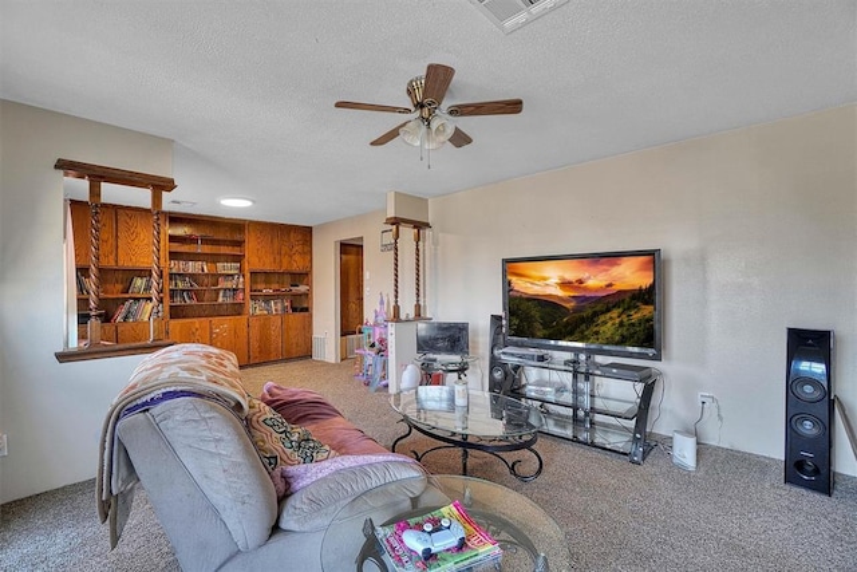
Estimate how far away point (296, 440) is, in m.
1.504
